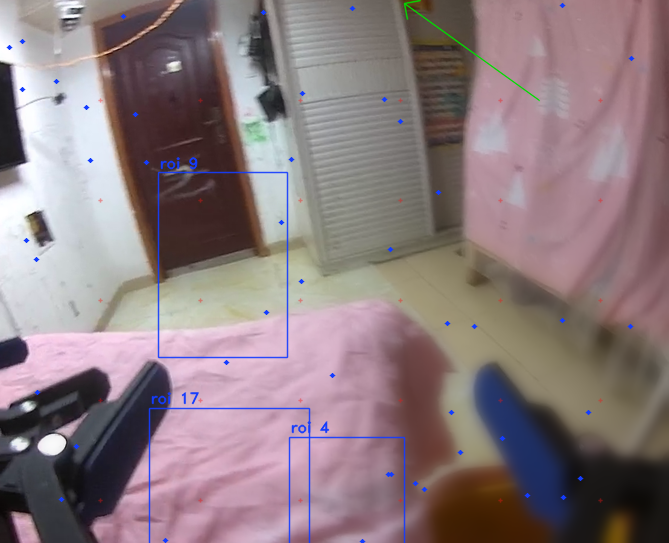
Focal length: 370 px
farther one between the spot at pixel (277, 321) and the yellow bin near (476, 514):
spot at pixel (277, 321)
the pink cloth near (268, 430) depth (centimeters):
26.8
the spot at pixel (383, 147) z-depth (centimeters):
209.1
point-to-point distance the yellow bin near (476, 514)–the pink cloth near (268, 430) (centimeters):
22.9
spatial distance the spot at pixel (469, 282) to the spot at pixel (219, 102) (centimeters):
201.8
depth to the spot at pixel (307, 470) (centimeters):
21.7
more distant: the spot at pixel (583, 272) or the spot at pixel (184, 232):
spot at pixel (184, 232)
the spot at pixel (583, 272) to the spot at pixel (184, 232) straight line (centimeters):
253.0
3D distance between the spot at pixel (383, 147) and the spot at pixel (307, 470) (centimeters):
208.5
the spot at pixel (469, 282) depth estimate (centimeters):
191.5
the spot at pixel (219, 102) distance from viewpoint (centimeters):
233.9
